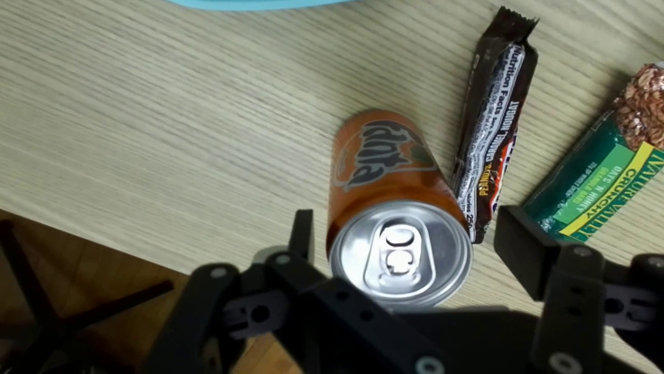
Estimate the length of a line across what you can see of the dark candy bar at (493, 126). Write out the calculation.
Real size ~ 2.9 cm
Edges: (462, 118), (516, 132)
Size in pixels = sqrt((516 - 462)**2 + (132 - 118)**2) = 56 px
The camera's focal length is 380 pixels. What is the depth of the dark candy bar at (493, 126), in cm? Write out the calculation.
Depth = focal length * real size / size in pixels = 380 * 2.9 / 56 = 19.7 cm
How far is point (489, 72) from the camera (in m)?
0.189
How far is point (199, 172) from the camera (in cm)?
24.5
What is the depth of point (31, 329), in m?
1.200
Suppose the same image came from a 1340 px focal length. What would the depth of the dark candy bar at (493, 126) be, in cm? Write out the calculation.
Depth = focal length * real size / size in pixels = 1340 * 2.9 / 56 = 69.4 cm
